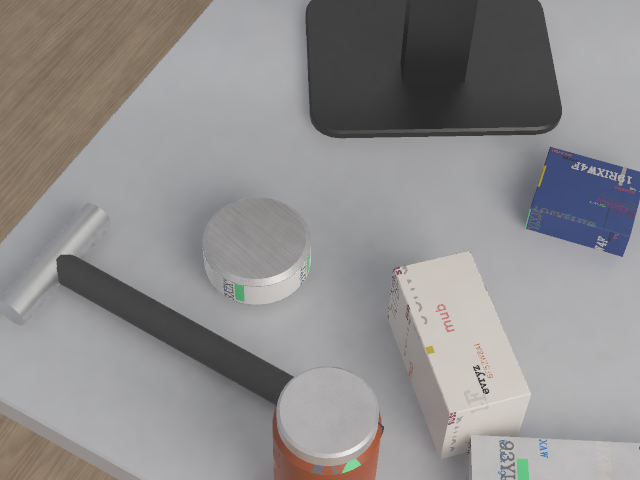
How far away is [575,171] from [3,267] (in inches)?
18.46

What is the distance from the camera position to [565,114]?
1124 mm

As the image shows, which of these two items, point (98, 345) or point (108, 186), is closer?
point (98, 345)

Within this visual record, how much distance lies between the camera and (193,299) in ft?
3.307

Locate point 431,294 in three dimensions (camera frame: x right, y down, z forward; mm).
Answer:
(81, 40, 930)

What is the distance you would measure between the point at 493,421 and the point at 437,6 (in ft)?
1.158

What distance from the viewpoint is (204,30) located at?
117.4 cm

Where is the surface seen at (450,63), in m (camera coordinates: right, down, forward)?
(0.113, -0.153, 1.110)

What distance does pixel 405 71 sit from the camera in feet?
3.660

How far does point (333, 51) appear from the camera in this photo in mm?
1149

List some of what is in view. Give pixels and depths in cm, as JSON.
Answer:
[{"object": "can", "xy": [257, 250], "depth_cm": 99.3}]

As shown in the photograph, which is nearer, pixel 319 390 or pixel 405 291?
pixel 319 390

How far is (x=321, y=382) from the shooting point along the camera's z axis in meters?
0.810

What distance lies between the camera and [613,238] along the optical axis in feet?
3.356

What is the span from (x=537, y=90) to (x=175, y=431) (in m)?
0.443

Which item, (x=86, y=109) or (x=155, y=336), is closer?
(x=155, y=336)

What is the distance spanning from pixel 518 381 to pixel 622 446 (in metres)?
0.090

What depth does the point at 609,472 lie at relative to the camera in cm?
89.3
